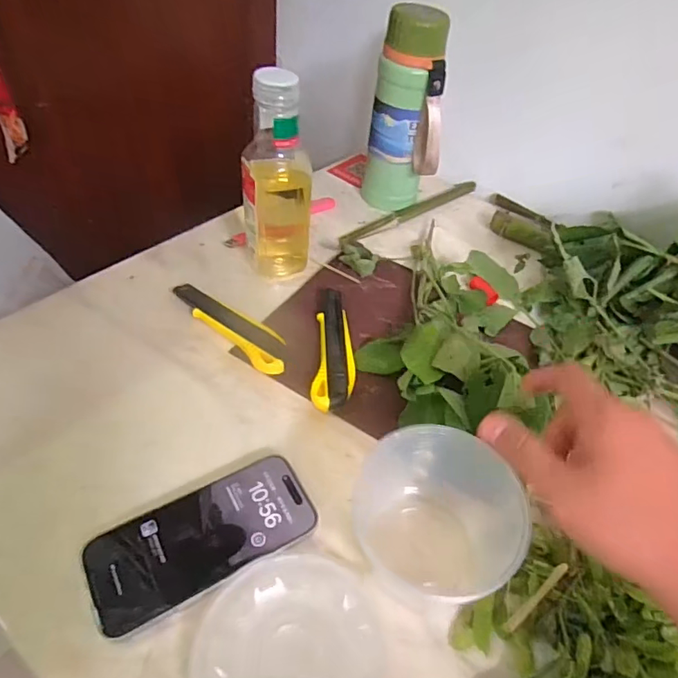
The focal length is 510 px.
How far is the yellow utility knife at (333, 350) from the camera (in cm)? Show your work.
Opposite edges: (336, 290), (326, 412)
Real span across the line of sight ≈ 11.4 cm
Span in pixels = sqrt((336 - 326)^2 + (412 - 290)^2) = 122 px
Distance = focal length * real span / span in pixels = 510 * 11.4 / 122 = 47.7 cm
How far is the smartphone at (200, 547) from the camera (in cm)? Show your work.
Opposite edges: (90, 597), (301, 484)
Real span across the line of sight ≈ 16.5 cm
Span in pixels = sqrt((301 - 90)^2 + (597 - 484)^2) = 239 px
Distance = focal length * real span / span in pixels = 510 * 16.5 / 239 = 35.2 cm
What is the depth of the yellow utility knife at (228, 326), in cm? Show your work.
Opposite edges: (180, 284), (284, 371)
Real span across the line of sight ≈ 12.6 cm
Span in pixels = sqrt((284 - 180)^2 + (371 - 284)^2) = 136 px
Distance = focal length * real span / span in pixels = 510 * 12.6 / 136 = 47.2 cm
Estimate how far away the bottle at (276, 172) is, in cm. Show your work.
Opposite edges: (271, 66), (282, 278)
Real span across the line of sight ≈ 20.5 cm
Span in pixels = sqrt((282 - 271)^2 + (278 - 66)^2) = 212 px
Distance = focal length * real span / span in pixels = 510 * 20.5 / 212 = 49.3 cm
